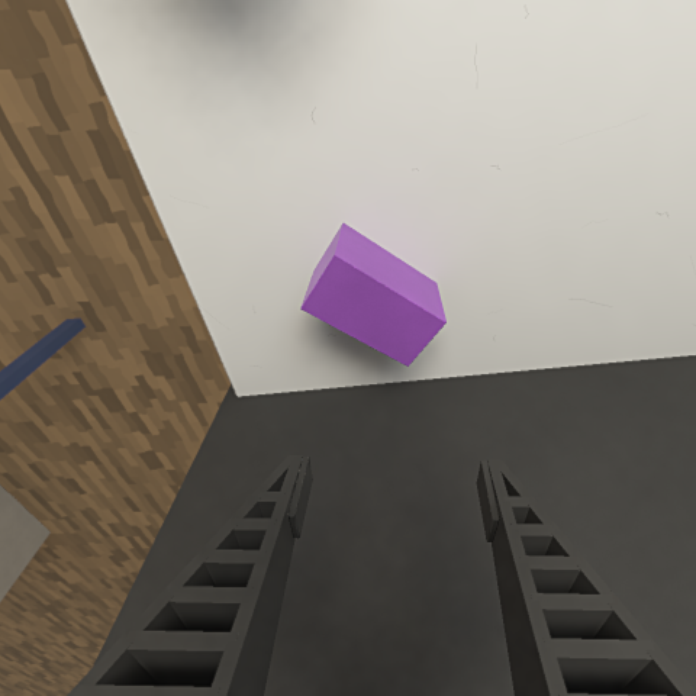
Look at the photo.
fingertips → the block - 11.6 cm
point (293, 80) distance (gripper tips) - 21.0 cm
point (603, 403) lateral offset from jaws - 15.2 cm right
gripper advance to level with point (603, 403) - 13.1 cm
